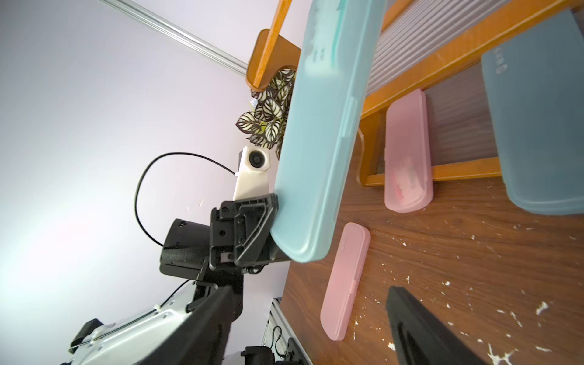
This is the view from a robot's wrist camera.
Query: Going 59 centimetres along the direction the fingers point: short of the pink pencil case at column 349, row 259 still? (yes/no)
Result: no
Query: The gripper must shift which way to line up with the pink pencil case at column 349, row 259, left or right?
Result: right
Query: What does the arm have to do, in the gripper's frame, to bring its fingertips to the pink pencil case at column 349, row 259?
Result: right 10.2 centimetres, down 23.1 centimetres, forward 24.9 centimetres
